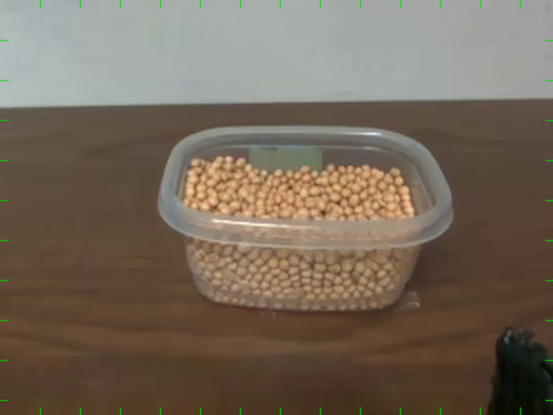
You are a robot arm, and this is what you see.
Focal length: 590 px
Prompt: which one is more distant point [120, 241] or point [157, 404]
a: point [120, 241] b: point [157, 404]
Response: a

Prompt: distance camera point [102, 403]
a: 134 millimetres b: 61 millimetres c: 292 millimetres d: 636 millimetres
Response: c

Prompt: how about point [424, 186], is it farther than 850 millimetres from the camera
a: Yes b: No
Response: b

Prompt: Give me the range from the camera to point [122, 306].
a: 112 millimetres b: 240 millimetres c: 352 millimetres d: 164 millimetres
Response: c

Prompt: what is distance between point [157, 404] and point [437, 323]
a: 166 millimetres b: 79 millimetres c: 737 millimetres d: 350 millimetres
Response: a

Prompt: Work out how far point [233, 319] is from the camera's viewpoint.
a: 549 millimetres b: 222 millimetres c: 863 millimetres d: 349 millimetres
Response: d

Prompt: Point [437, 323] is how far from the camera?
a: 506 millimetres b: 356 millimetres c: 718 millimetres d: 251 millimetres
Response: b

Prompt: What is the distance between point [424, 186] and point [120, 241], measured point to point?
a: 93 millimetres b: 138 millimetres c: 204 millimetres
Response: c

